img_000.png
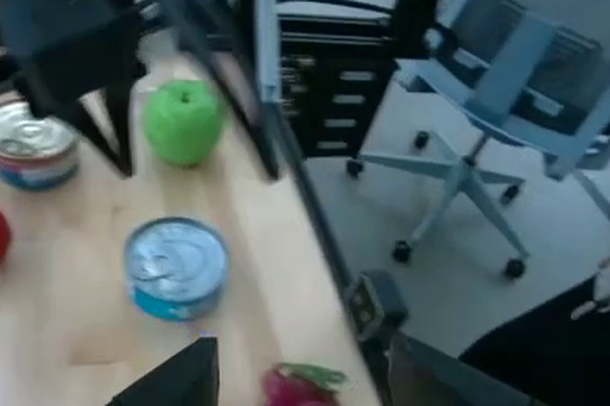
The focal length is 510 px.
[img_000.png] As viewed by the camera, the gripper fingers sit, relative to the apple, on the right.
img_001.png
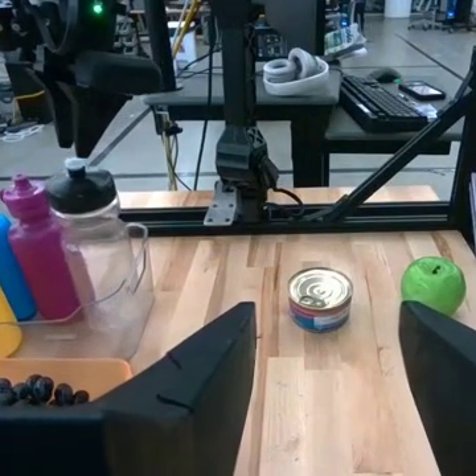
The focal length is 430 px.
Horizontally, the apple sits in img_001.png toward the right.
